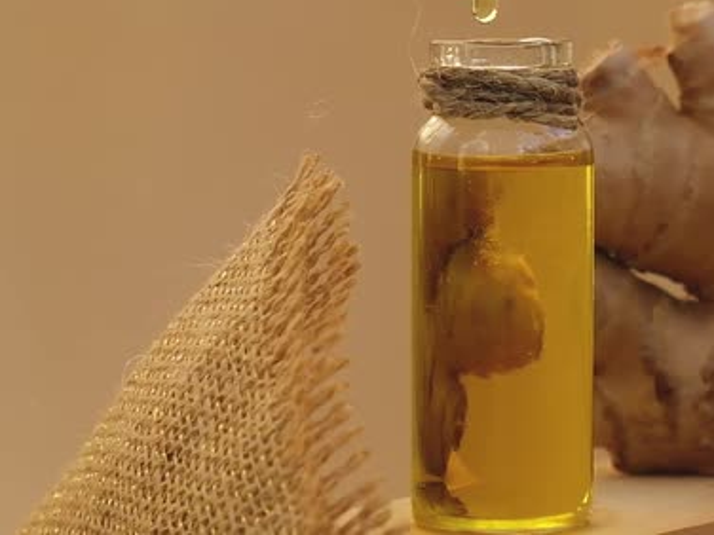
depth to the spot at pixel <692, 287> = 54.9 centimeters
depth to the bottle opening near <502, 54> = 47.1 centimeters
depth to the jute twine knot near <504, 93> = 46.8 centimeters
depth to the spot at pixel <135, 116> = 64.0 centimeters
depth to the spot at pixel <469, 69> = 46.9 centimeters
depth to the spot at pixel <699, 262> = 54.3 centimeters
